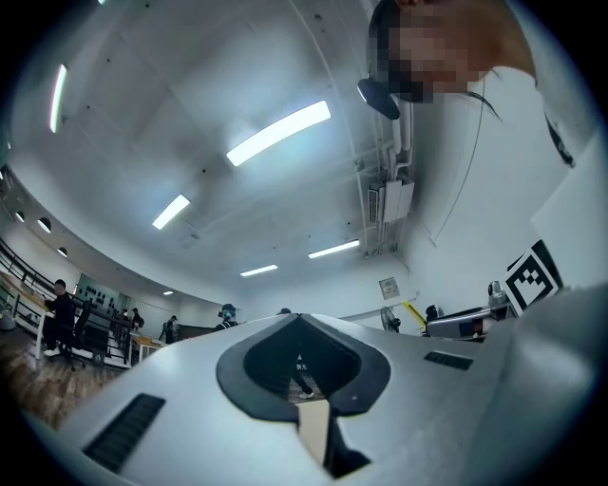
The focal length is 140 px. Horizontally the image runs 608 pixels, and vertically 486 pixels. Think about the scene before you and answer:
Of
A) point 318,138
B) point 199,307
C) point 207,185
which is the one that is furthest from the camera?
point 199,307

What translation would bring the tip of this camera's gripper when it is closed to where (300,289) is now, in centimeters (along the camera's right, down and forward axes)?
(-10.0, 155.4, 461.0)

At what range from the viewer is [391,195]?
2104mm

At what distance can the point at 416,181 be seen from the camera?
217.9 centimetres

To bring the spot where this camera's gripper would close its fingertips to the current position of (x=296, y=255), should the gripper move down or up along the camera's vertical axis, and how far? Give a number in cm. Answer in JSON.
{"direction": "down", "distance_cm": 36.4}

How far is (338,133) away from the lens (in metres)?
1.974

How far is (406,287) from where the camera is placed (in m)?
3.487

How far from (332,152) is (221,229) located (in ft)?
9.839

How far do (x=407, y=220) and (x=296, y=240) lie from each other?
287.4cm

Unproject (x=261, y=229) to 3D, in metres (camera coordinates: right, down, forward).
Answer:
(-1.043, -0.342, 3.495)

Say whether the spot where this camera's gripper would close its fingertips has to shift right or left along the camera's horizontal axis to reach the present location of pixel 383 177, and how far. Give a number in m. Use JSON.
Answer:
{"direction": "right", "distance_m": 1.368}

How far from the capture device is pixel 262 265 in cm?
484.9

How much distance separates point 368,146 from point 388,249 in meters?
3.190

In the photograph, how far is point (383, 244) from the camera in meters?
3.997

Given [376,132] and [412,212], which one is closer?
[376,132]

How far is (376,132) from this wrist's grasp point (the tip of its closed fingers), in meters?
2.490

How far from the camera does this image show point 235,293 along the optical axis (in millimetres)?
5092

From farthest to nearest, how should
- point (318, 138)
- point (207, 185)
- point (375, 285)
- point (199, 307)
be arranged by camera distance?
1. point (199, 307)
2. point (375, 285)
3. point (207, 185)
4. point (318, 138)

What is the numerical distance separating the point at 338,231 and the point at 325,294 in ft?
6.702

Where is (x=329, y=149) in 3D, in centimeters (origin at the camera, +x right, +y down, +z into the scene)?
(44.3, -160.9, 218.6)

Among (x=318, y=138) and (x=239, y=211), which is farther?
(x=239, y=211)

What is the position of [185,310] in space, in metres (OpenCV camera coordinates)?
(-6.268, 3.639, 5.936)

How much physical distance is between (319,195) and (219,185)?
2.027 metres

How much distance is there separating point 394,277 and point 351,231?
6.264ft

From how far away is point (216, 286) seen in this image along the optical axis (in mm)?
4391

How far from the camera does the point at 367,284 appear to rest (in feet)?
13.050

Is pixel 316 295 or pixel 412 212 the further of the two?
pixel 316 295
